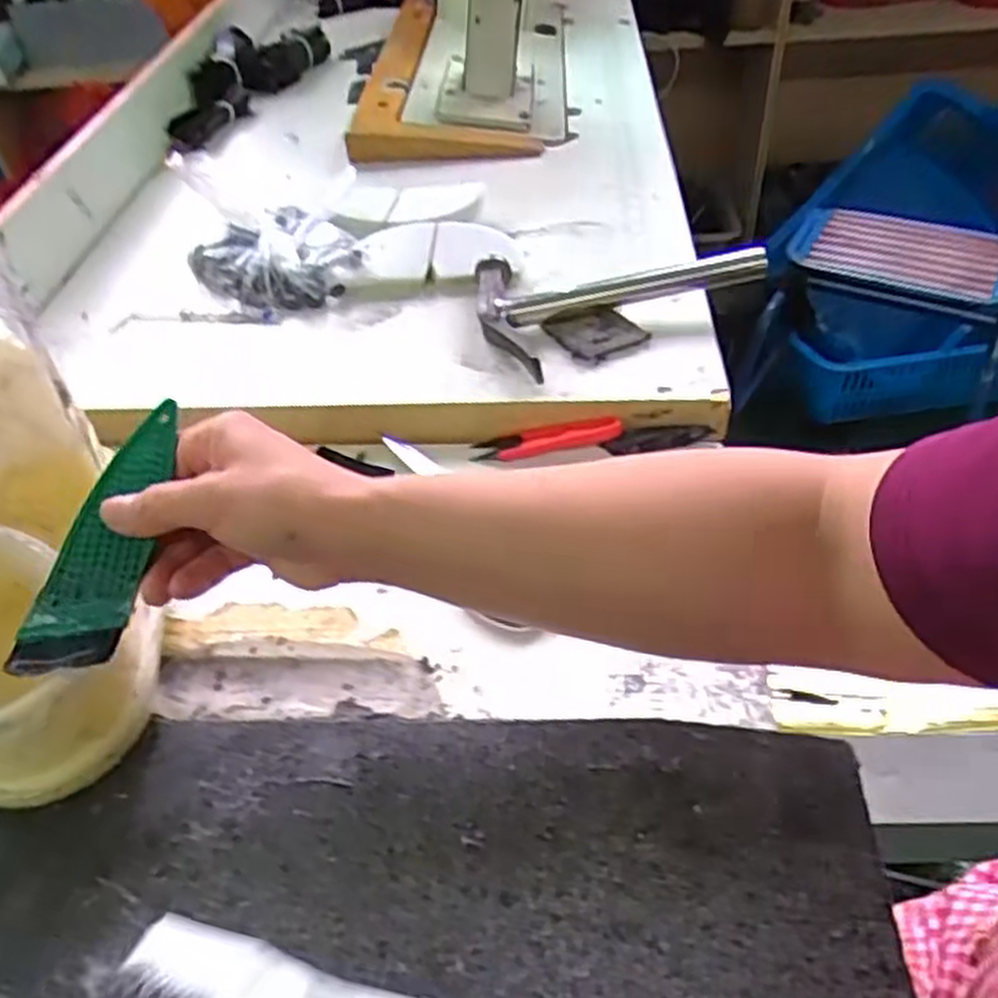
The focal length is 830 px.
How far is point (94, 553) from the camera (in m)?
0.379
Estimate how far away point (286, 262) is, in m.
0.669
